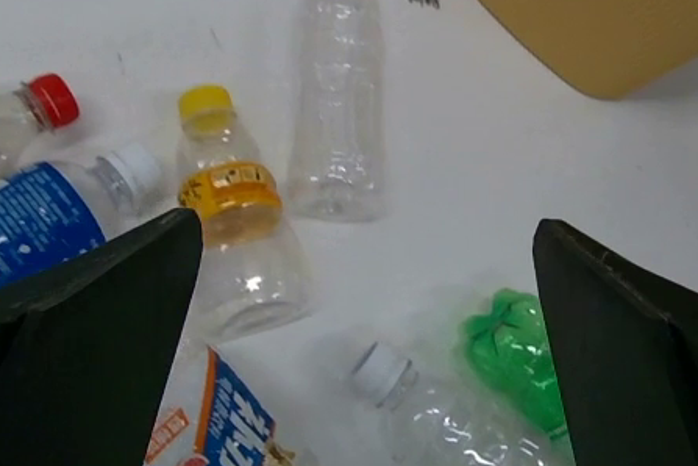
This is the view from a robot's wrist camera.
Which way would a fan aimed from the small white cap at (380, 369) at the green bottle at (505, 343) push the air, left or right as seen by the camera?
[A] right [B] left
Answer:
A
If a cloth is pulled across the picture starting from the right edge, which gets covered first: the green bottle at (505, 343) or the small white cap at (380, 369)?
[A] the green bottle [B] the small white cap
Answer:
A
